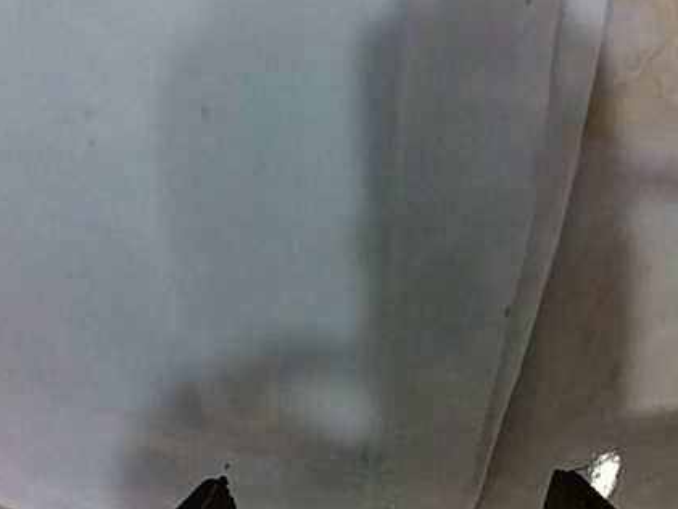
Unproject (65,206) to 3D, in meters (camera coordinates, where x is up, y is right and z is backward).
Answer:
(0.008, -0.050, -0.092)

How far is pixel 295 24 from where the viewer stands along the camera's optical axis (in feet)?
0.247

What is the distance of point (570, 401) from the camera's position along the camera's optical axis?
0.320ft

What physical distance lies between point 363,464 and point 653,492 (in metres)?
0.070

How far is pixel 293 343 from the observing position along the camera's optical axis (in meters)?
0.098

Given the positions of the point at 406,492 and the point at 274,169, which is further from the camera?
the point at 406,492

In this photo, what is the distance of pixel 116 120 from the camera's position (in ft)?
0.277

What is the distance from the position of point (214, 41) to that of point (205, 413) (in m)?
0.072

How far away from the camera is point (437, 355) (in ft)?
0.313

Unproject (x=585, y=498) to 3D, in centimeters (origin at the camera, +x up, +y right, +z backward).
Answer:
(-4.1, 4.0, -7.8)

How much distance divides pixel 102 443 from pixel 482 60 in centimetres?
11.4

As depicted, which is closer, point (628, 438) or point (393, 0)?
point (393, 0)

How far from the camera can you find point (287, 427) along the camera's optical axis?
0.107m

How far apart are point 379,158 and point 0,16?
7.2 centimetres

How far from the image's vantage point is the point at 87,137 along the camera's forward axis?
0.086 meters

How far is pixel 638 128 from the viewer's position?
0.075 meters

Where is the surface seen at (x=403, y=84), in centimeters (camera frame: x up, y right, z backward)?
(2.5, 0.9, -7.7)

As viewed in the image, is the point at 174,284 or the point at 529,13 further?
the point at 174,284

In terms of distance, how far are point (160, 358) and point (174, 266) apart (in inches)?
0.84

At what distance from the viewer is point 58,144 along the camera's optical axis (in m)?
0.088

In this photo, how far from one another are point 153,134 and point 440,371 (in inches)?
2.53
